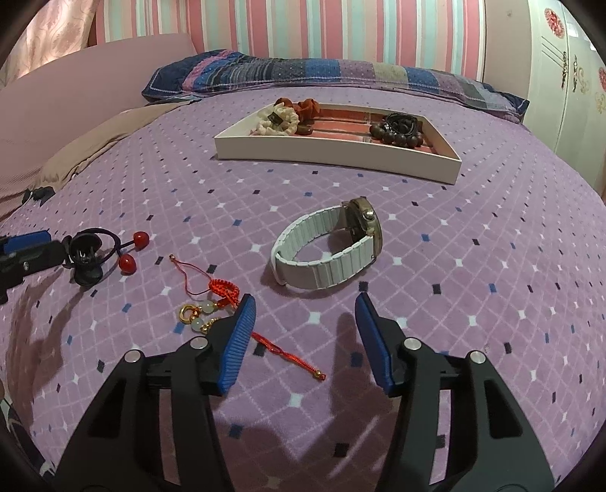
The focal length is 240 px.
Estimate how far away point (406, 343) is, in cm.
7.0
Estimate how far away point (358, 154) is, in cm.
25.6
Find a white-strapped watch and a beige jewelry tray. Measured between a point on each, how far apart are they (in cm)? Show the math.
White-strapped watch: pixel (356, 216), depth ≈ 15.0 cm
Beige jewelry tray: pixel (438, 163), depth ≈ 23.3 cm
Gap across the image ≈ 14.7 cm
Depth gap = 23.3 - 15.0 = 8.3 cm
Straight-line distance = sqrt(gap across the image^2 + depth gap^2) = sqrt(14.7^2 + 8.3^2) = 16.9 cm
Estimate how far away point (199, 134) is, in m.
0.42
